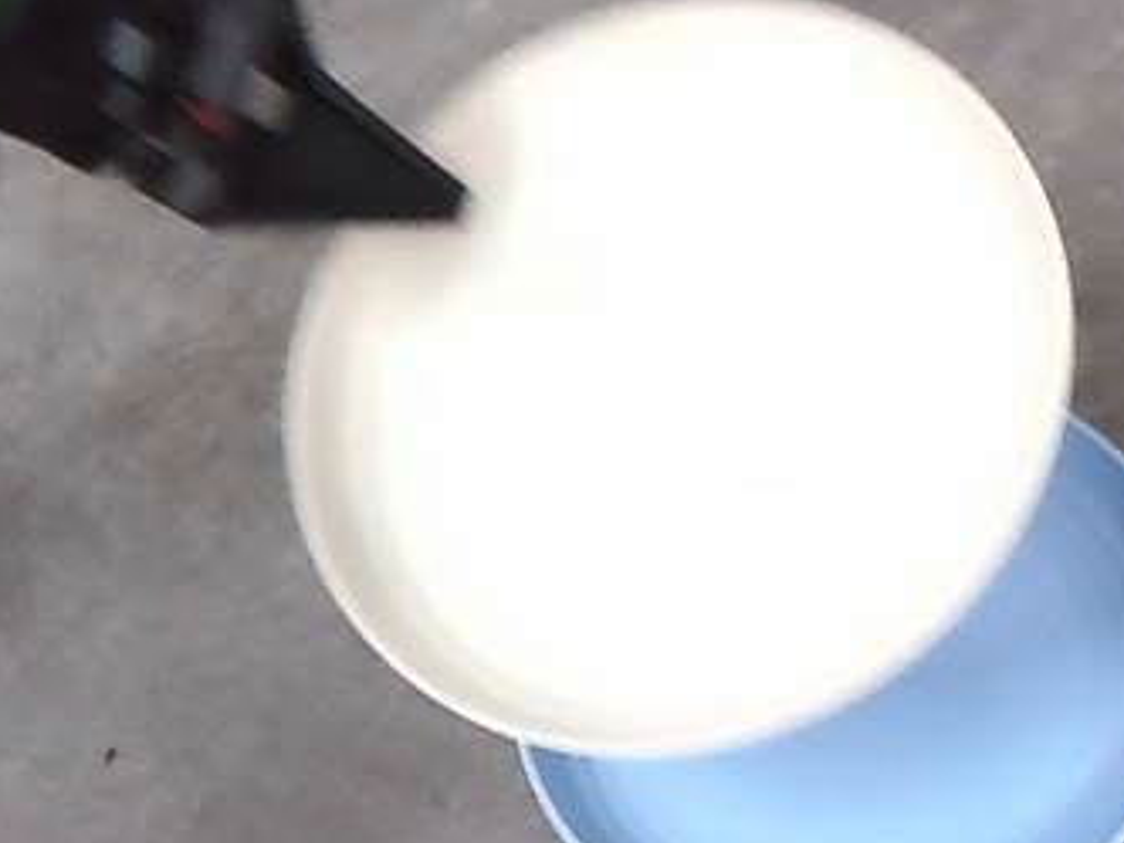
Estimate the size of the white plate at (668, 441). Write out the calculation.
Physical size ≈ 19.4 cm
Opposite edges: (436, 695), (939, 62)
Size in the image = √((939 − 436)² + (695 − 62)²) = 809 px
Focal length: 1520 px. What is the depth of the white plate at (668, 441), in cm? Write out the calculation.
Distance from the camera = focal length × physical size / size in the image = 1520 × 19.4 / 809 = 36.4 cm
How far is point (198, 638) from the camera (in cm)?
51.4
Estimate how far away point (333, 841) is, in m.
0.47
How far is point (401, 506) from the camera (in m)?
0.39
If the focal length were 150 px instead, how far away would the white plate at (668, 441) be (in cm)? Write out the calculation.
Distance from the camera = focal length × physical size / size in the image = 150 × 19.4 / 809 = 3.6 cm
